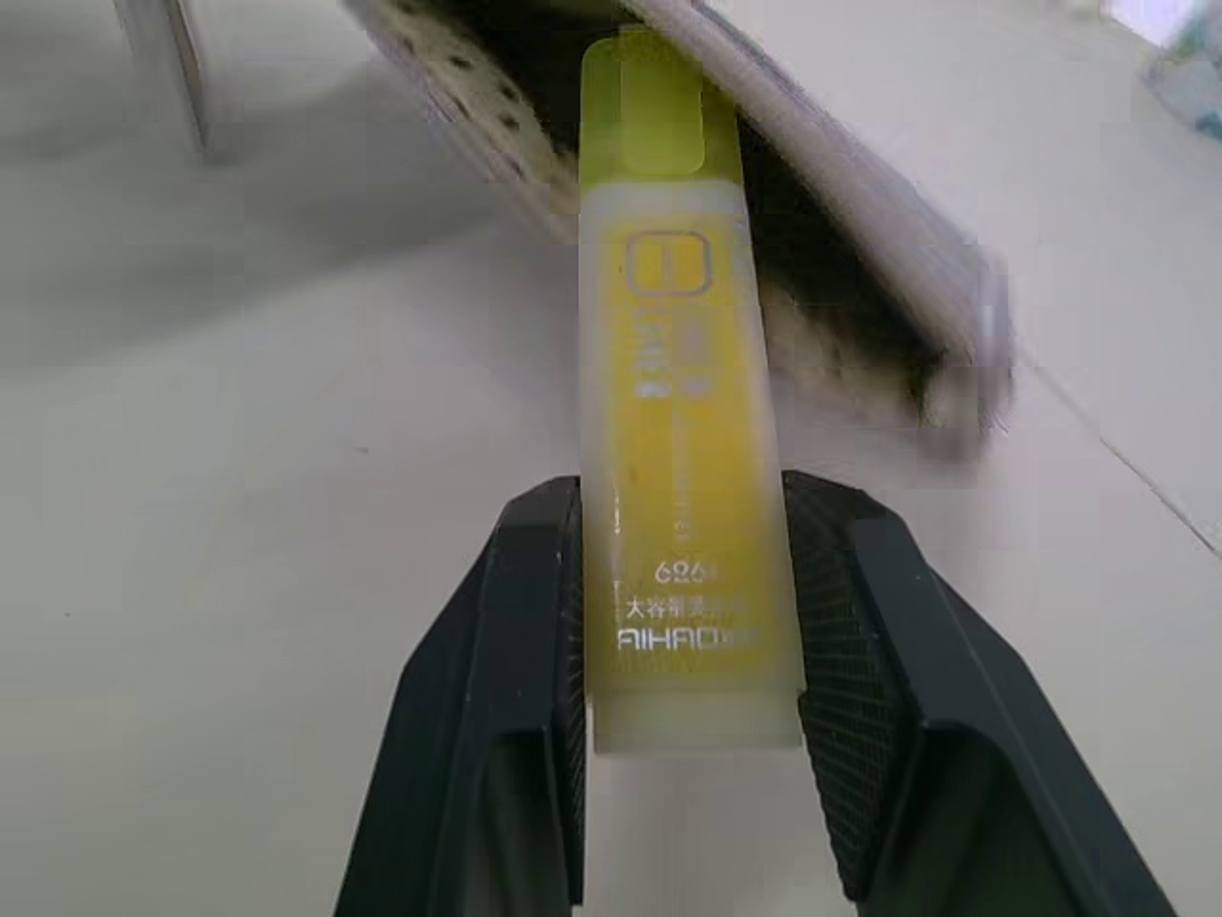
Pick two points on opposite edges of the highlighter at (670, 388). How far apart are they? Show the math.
Physical span ≈ 2.3 cm
Opposite edges: (581, 392), (768, 385)
Span in pixels = √((768 - 581)² + (392 - 385)²) = 187 px
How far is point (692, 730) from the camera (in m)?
0.076
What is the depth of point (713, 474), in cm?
8.6
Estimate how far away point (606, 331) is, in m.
0.096
